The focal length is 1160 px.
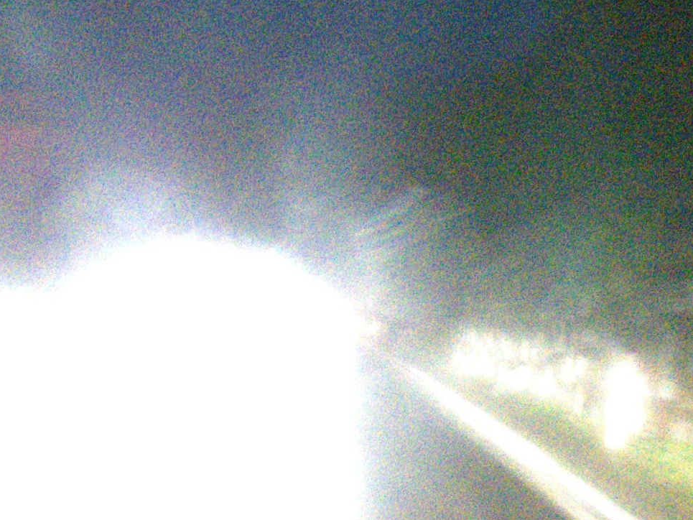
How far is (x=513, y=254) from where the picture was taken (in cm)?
2366

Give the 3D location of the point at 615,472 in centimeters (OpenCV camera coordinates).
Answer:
(235, 177, 998)

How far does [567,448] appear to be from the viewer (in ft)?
39.4

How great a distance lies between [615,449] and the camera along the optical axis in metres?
11.3

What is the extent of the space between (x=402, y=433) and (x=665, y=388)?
391 centimetres

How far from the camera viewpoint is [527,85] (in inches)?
2275

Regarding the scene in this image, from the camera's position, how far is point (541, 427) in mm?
13806

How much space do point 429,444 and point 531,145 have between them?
36.4m

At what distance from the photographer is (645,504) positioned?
27.9ft

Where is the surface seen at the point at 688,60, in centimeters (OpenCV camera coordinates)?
(691, -384, 2342)

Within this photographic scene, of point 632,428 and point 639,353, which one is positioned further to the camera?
point 632,428

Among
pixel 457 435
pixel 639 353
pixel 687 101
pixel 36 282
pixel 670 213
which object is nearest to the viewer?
pixel 639 353

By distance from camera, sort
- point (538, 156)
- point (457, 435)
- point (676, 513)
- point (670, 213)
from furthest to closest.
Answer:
point (538, 156), point (457, 435), point (670, 213), point (676, 513)

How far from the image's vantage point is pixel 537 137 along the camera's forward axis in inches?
1900

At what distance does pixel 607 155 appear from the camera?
27.7 meters

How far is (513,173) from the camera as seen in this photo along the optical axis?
1936 inches

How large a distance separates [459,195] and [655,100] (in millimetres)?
36565

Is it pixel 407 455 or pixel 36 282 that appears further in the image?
pixel 36 282

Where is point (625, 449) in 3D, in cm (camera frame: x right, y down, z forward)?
(271, 175, 1115)

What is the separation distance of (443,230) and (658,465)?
6026 centimetres

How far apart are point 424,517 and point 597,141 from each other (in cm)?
2317

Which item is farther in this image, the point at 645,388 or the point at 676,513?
the point at 645,388

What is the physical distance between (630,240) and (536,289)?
6.14 m
